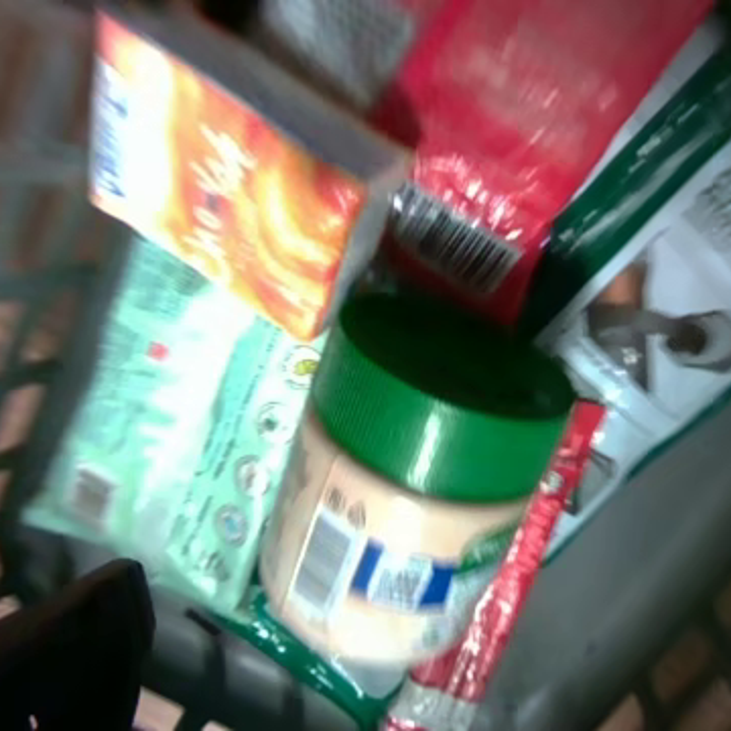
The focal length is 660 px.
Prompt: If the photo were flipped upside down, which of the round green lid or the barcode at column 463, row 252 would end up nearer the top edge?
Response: the round green lid

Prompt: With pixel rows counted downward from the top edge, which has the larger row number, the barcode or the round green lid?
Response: the round green lid

